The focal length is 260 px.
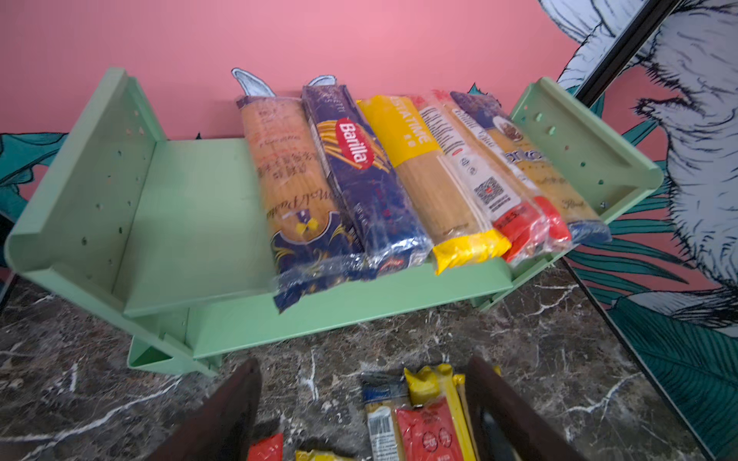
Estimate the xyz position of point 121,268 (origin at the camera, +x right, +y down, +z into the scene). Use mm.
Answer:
(-201, 36, 217)

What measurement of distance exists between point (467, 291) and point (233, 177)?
372 millimetres

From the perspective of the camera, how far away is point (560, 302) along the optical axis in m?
0.578

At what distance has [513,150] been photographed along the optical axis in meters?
0.334

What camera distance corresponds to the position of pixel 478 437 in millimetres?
86

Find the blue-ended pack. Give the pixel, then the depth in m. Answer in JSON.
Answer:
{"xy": [287, 179], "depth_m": 0.247}

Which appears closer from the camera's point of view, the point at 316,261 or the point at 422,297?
the point at 316,261

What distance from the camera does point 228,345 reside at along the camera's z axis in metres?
0.332

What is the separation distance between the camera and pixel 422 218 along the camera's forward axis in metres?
0.261

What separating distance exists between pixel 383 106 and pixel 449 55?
0.226 m

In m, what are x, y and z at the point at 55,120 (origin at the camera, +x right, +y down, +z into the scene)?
(-0.461, -0.144, 0.389)

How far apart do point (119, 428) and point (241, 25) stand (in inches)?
22.10

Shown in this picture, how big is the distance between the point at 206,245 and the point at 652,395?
30.85 inches

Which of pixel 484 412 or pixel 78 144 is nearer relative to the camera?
pixel 484 412

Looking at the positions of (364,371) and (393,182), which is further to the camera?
(364,371)

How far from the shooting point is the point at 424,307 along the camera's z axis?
1.302ft

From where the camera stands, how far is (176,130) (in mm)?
449

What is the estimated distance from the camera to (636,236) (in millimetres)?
560
